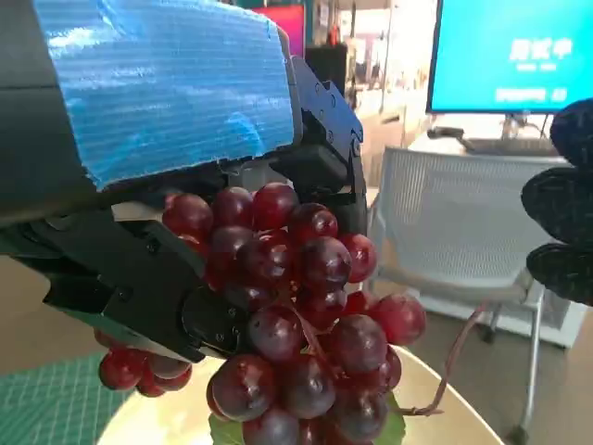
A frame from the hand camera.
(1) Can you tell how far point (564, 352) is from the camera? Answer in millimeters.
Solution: Its depth is about 1433 mm.
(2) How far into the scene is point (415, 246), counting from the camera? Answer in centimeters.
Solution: Around 107.0 cm.
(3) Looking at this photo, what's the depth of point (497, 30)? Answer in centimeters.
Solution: The depth is 117.3 cm.
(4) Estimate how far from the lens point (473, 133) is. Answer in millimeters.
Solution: About 1463 mm from the camera.
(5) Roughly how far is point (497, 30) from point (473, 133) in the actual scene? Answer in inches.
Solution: That's roughly 15.6 in.
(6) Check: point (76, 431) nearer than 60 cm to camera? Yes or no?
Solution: Yes
